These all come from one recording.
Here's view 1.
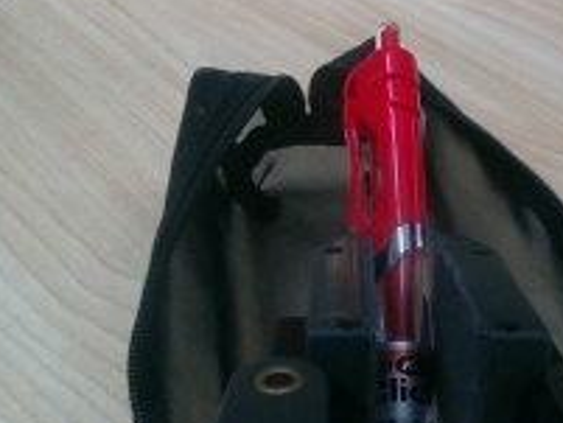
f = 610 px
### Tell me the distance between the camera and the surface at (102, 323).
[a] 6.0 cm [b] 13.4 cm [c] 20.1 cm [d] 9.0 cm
[c]

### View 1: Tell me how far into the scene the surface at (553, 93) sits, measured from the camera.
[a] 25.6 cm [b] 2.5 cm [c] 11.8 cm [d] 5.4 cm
[a]

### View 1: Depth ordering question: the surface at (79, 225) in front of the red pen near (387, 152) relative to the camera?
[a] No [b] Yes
[a]

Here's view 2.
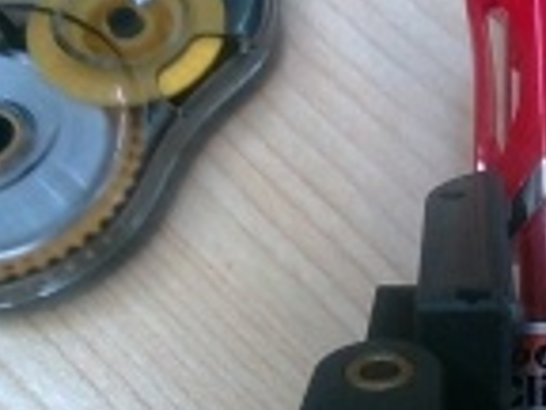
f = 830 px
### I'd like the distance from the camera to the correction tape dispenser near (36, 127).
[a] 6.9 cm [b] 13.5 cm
[b]

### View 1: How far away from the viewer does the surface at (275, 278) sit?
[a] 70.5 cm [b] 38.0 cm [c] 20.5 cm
[c]

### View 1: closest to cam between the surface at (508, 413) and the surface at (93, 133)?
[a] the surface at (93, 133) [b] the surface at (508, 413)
[b]

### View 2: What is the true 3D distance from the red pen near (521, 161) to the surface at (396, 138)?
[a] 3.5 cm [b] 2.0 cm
[a]

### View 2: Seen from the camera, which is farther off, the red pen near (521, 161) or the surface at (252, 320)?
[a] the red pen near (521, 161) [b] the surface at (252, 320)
[b]

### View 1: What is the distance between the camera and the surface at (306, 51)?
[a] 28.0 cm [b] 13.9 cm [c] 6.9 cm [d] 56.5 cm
[a]

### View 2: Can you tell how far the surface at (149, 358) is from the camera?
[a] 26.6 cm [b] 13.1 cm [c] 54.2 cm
[b]

